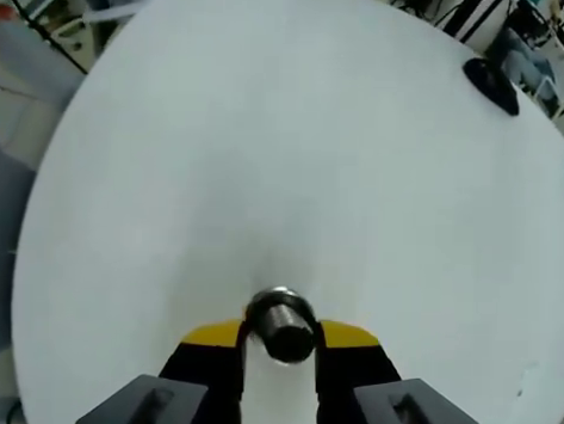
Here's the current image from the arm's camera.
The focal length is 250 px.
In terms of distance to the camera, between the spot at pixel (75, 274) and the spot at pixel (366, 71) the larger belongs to the spot at pixel (366, 71).
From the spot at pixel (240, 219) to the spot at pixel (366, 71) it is 0.17 metres.
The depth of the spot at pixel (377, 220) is 0.17 metres.
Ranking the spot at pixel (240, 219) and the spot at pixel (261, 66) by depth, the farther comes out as the spot at pixel (261, 66).
